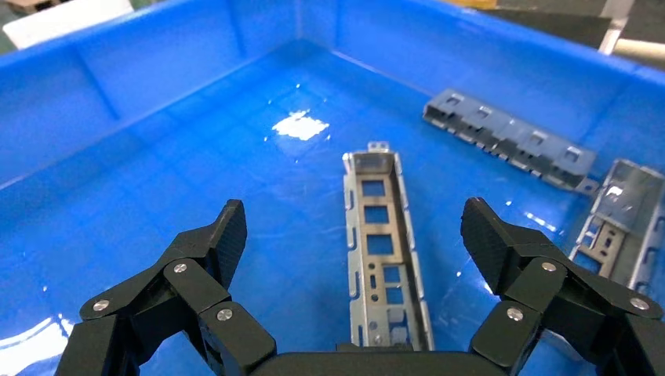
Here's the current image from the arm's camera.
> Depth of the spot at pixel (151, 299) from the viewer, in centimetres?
10.0 cm
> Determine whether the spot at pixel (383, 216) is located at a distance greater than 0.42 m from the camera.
no
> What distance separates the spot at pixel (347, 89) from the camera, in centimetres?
29.7 cm
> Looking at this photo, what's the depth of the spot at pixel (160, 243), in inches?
7.9 in
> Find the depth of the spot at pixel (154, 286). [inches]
4.1 in
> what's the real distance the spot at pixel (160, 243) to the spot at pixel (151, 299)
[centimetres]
11.3 cm
